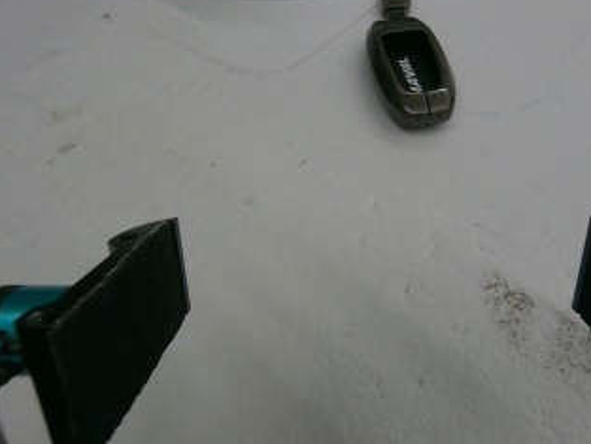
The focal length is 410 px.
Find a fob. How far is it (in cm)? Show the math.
Location: (406, 53)
Edge pixels: (373, 71), (439, 46)
Size in pixels = sqrt((439 - 373)^2 + (71 - 46)^2) = 71 px
Real size ≈ 3.9 cm
Depth = focal length * real size / size in pixels = 410 * 3.9 / 71 = 22.5 cm
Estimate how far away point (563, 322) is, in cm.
14.4
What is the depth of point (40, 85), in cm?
24.7
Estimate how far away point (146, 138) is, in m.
0.216
